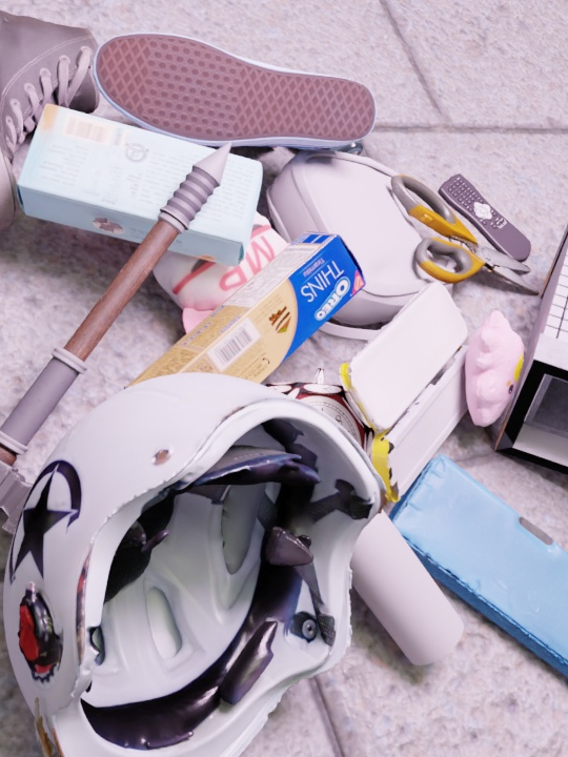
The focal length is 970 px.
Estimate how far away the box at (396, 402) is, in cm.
82.8
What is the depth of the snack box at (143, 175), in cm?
75.4
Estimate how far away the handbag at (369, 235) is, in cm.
94.9
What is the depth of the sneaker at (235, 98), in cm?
84.6
